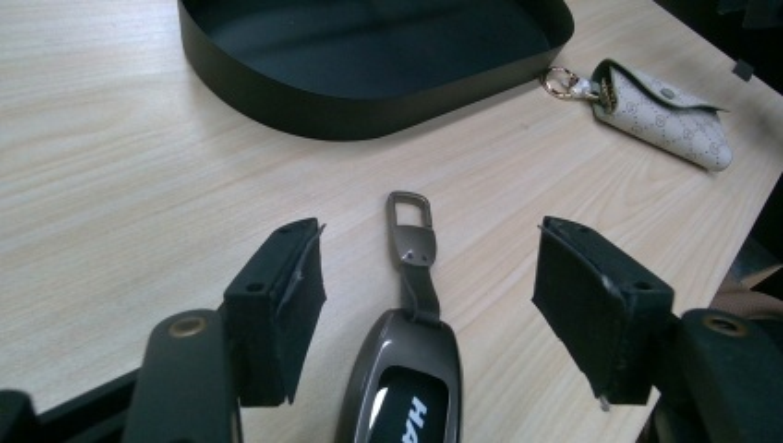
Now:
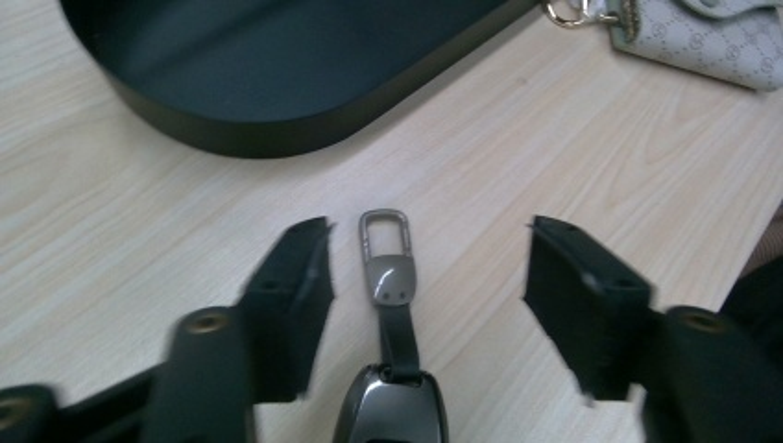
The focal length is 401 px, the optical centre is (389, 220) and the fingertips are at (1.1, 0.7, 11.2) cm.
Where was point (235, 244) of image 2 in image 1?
[275, 197]
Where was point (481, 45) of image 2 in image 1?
[492, 95]
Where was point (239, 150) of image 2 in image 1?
[287, 124]
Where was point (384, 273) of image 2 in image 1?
[408, 239]
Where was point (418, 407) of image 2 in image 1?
[438, 346]
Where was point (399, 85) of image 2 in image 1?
[430, 102]
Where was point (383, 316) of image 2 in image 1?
[406, 273]
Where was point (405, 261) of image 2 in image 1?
[427, 233]
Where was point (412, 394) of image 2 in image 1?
[433, 334]
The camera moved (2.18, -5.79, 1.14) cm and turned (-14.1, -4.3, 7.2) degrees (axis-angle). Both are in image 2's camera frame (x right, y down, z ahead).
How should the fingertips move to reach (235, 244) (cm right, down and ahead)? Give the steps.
In image 1: (275, 197)
Lens distortion: small
Without the rotation = (275, 197) rotated by (14.1, 4.3, -7.2) degrees = (295, 109)
Shift in y = 109 - 244 = -135 px
Pixels from centre = 109 - 220 = -111 px
Depth = (focal length * move down - pixels from centre * move ahead) / shift = (401 * (-5.79) - (-111) * 1.14) / (-135) = (-2321.79 - (-126.54)) / (-135) = -2195.25 / (-135) = 16.3 cm
Right of the camera = (x - centre x) * depth / focal length = (235 - 389) * 16.3 / 401 = -6.3 cm
Down from the camera = (y - centre y) * depth / focal length = (244 - 220) * 16.3 / 401 = 1.0 cm
Offset = (right, down, depth) - fingertips = (-6.3, 1.0, 16.3) - (1.1, 0.7, 11.2) = (-7.4, 0.3, 5.1) cm
If I closed now, would that point be between the fingertips? no
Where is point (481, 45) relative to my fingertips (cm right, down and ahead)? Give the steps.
In image 1: (492, 95)
Lens distortion: small
Without the rotation = (492, 95) rotated by (14.1, 4.3, -7.2) degrees = (514, -46)
Shift in y = -46 - 45 = -91 px
Pixels from centre = -46 - 220 = -266 px
Depth = (focal length * move down - pixels from centre * move ahead) / shift = (401 * (-5.79) - (-266) * 1.14) / (-91) = (-2321.79 - (-303.24)) / (-91) = -2018.55 / (-91) = 22.2 cm
Right of the camera = (x - centre x) * depth / focal length = (481 - 389) * 22.2 / 401 = 5.1 cm
Down from the camera = (y - centre y) * depth / focal length = (45 - 220) * 22.2 / 401 = -9.7 cm
Offset = (right, down, depth) - fingertips = (5.1, -9.7, 22.2) - (1.1, 0.7, 11.2) = (4.0, -10.4, 11.0) cm
If I closed now, would that point be between the fingertips? no
